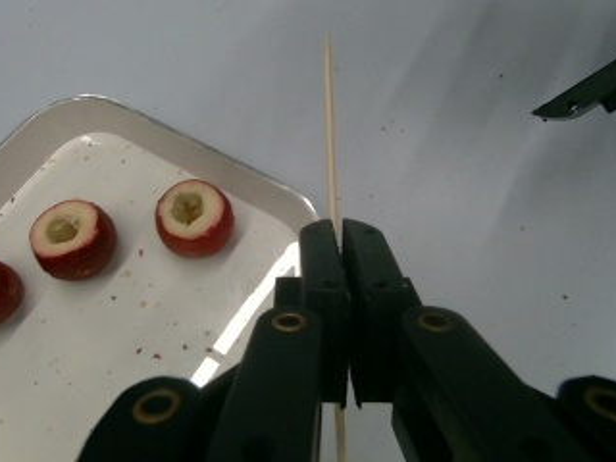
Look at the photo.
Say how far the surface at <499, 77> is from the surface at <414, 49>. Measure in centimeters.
Roughly 4.6 cm in a straight line.
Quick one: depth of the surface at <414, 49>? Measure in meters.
Around 0.226 m.
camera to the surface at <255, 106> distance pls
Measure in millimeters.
Approximately 210 mm.
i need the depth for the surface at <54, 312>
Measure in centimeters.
Roughly 16.3 cm from the viewpoint.
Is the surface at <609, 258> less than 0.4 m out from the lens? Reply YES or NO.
YES.
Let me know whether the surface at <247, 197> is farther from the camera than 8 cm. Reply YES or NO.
YES.
